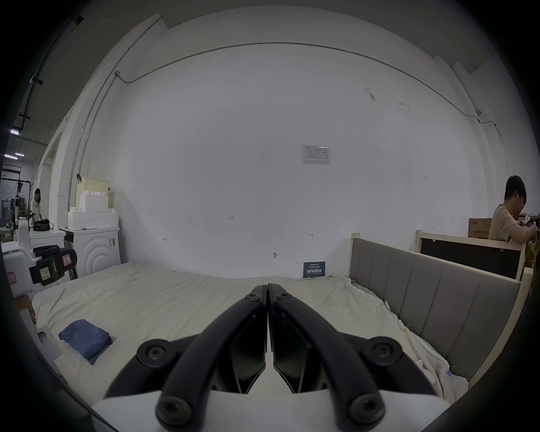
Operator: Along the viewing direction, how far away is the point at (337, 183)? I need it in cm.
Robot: About 118.8 centimeters
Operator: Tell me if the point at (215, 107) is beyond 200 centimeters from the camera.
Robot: No
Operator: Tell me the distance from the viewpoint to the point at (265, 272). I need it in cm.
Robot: About 119.4 centimeters
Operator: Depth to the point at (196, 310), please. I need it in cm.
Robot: About 63.7 centimeters
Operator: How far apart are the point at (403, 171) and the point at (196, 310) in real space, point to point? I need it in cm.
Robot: About 194.7 centimeters
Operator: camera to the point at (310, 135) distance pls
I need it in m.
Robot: About 1.195 meters
